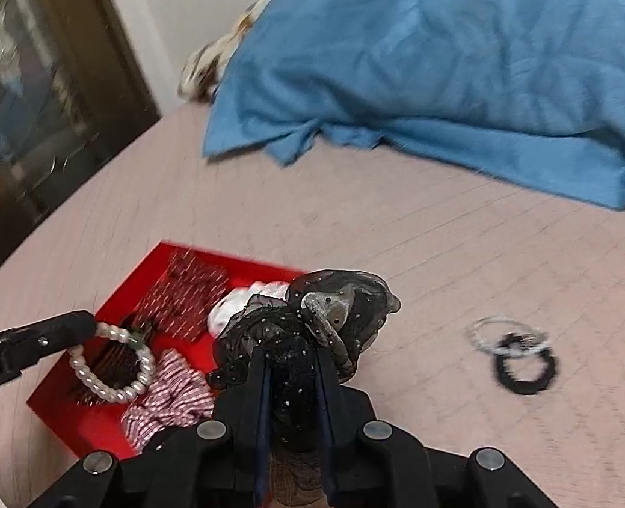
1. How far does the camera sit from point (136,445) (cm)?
22.9 centimeters.
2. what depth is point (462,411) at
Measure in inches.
9.3 inches.
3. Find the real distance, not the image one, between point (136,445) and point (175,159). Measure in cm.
52.0 centimeters.
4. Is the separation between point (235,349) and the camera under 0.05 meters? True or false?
False.
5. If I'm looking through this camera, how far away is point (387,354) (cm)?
28.4 centimeters.
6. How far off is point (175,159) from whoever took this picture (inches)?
24.6 inches.
